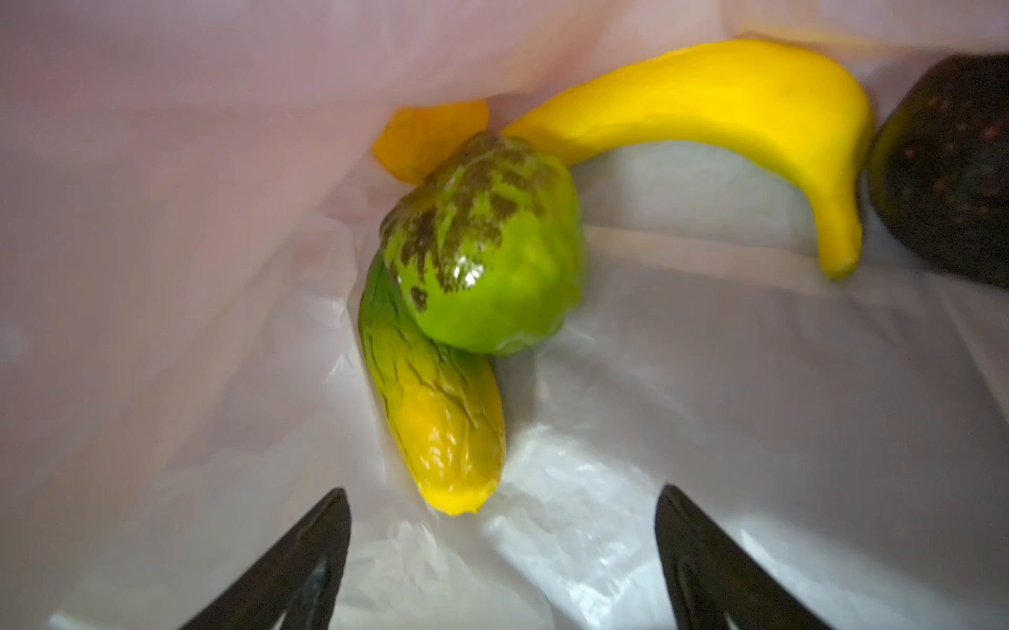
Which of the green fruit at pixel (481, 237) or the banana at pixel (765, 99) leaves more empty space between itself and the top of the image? the green fruit
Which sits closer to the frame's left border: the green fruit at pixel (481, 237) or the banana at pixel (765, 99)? the green fruit
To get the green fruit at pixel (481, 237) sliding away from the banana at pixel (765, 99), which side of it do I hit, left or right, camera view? right
